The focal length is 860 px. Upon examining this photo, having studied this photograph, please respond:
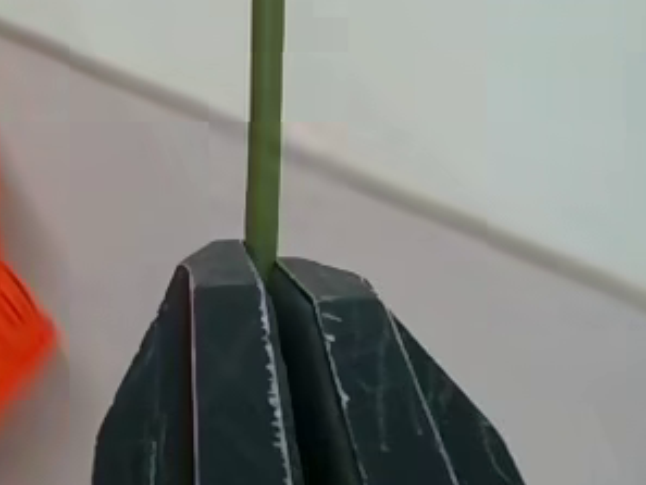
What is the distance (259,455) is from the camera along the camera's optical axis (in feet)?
0.204

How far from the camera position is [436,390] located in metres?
0.072

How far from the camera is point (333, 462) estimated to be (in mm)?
64

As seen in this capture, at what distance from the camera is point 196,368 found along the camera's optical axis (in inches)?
2.69

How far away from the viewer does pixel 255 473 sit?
0.061 metres

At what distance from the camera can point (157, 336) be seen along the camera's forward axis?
0.250 feet

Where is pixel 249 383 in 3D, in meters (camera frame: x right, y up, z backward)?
(-0.006, -0.011, -0.067)

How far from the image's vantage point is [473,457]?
0.067 meters

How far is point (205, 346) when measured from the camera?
7.0cm

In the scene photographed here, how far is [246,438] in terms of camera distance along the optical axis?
0.206 ft
